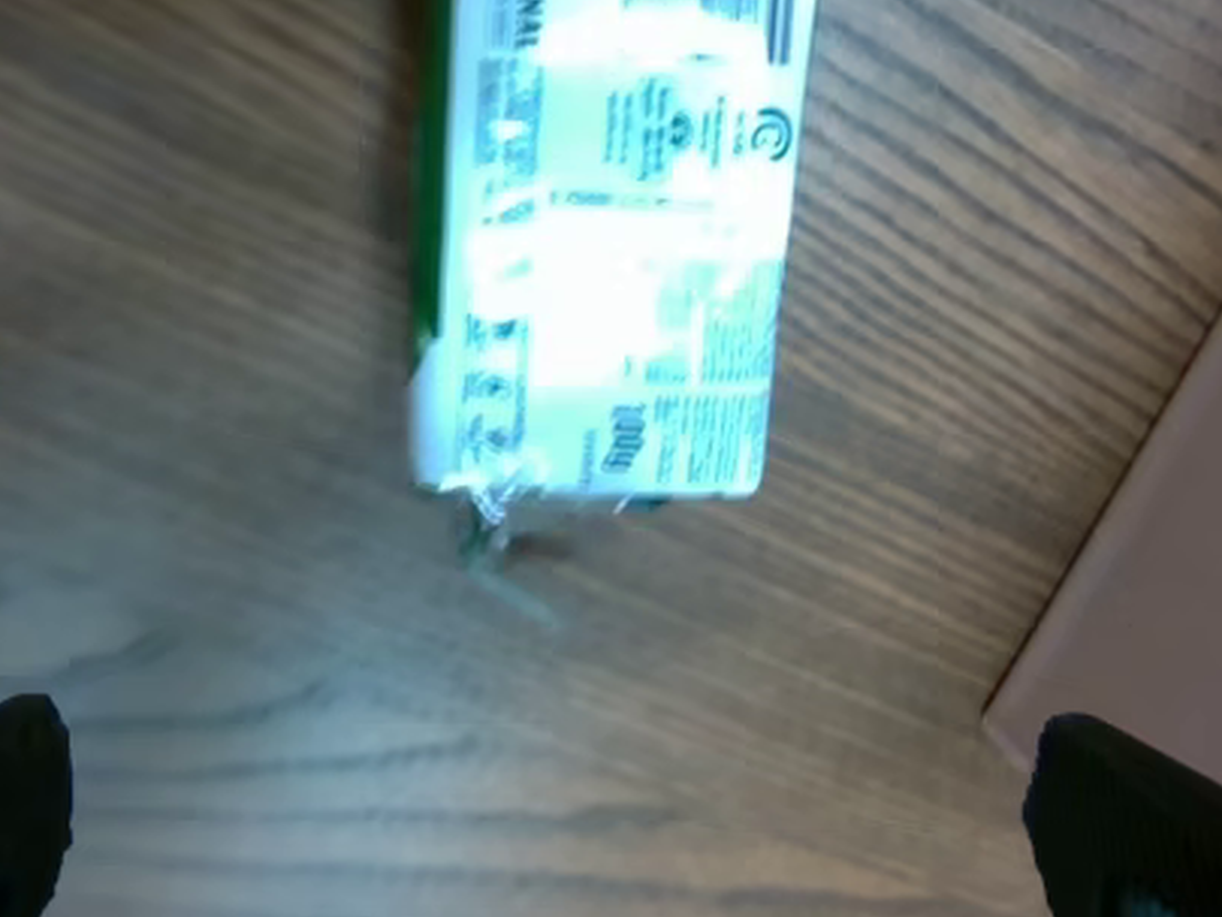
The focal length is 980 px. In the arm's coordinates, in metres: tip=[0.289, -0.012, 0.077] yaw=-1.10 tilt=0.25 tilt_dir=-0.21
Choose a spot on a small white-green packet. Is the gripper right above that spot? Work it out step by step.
Small white-green packet: pixel (623, 22)
Spot straight below the gripper: (476, 463)
Gap right in the image ≈ 0.019 m
Gap up in the image ≈ 0.072 m
Image right, in the arm's axes = (cos(yaw), sin(yaw)) = (cos(-1.10), sin(-1.10)) = (0.454, -0.891)
Image up, in the arm's axes = (-sin(yaw), cos(yaw)) = (0.891, 0.454)
Move = gap right * image right + gap up * image up = 0.019 * (0.454, -0.891) + 0.072 * (0.891, 0.454) = (0.073, 0.016) m
Target = tip + move = (0.289, -0.012) + (0.073, 0.016) = (0.362, 0.004) m
Length of the move = sqrt(0.073^2 + 0.016^2) = 0.075 m
Lined up (within 0.02 m)? 0.075 >= 0.02, so no
